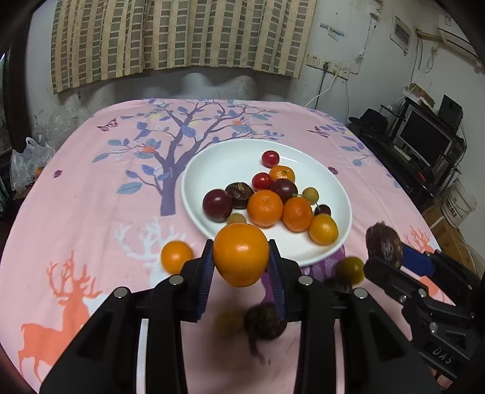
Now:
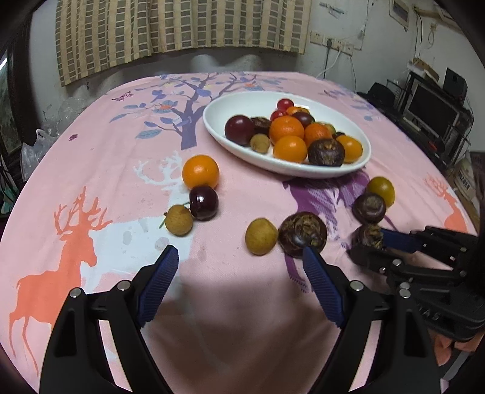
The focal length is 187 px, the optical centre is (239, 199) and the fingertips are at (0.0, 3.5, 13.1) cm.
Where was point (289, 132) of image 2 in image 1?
[266, 212]
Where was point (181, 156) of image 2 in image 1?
[160, 225]
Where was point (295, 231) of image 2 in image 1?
[257, 324]
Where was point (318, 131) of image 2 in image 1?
[296, 210]
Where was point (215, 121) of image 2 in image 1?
[194, 190]
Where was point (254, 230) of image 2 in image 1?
[220, 324]
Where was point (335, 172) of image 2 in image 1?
[307, 263]
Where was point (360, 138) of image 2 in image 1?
[342, 207]
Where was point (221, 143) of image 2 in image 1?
[197, 226]
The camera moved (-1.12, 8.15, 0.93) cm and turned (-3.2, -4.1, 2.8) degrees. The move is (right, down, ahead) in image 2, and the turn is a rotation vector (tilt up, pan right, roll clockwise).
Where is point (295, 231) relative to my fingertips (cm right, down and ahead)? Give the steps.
Match in image 1: (257, 324)
Lens distortion: too large to triangulate
Depth by eye ≈ 14.3 cm
Right of the camera = (x - centre x) × depth / focal length = (295 - 239) × 14.3 / 187 = 4.3 cm
Down from the camera = (y - centre y) × depth / focal length = (231 - 199) × 14.3 / 187 = 2.4 cm
Offset = (right, down, depth) - fingertips = (4.3, 2.4, 14.3) - (0.0, 3.5, 13.1) = (4.3, -1.1, 1.2) cm
Would closing now pinch that exact spot? maybe
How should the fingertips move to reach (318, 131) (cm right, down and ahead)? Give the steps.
Match in image 1: (296, 210)
Lens distortion: too large to triangulate
Depth by eye ≈ 21.0 cm
Right of the camera ≈ 10.0 cm
Down from the camera ≈ -8.7 cm
Offset = (right, down, depth) - fingertips = (10.0, -8.7, 21.0) - (0.0, 3.5, 13.1) = (10.0, -12.2, 7.9) cm
Would closing now pinch that exact spot? no
